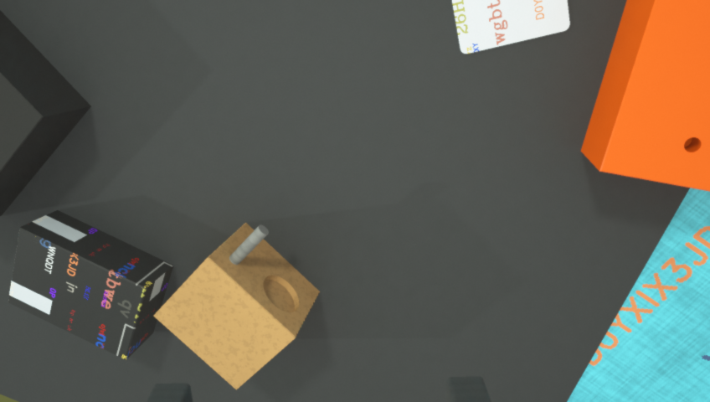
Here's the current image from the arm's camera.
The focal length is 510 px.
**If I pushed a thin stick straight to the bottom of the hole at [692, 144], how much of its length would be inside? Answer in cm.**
Around 1.0 cm.

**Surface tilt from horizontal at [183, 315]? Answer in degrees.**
Around 0 deg.

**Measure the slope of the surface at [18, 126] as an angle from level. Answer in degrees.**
Around 0 deg.

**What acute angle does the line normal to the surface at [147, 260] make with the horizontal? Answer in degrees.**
Around 0 deg.

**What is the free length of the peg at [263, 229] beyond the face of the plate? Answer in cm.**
Around 2.8 cm.

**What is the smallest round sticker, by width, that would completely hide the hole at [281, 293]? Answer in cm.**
Around 2.6 cm.

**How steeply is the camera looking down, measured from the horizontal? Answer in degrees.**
Around 68 deg.

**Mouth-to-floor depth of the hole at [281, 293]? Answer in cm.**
Around 0.4 cm.

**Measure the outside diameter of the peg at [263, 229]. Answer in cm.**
Around 0.7 cm.

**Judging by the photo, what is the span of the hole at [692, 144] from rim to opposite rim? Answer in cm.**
Around 0.7 cm.

